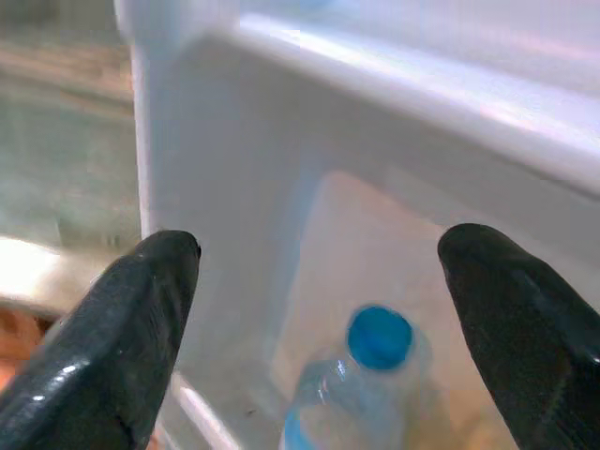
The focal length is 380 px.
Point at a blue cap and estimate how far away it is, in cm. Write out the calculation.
Pixel: (380, 335)
Edge pixels: (369, 367), (388, 310)
Size in the image = sqrt((388 - 369)^2 + (367 - 310)^2) = 60 px
Physical size ≈ 2.5 cm
Depth = focal length * physical size / size in the image = 380 * 2.5 / 60 = 15.8 cm
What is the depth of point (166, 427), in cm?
27.1
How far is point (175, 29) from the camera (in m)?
0.13
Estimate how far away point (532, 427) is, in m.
0.07
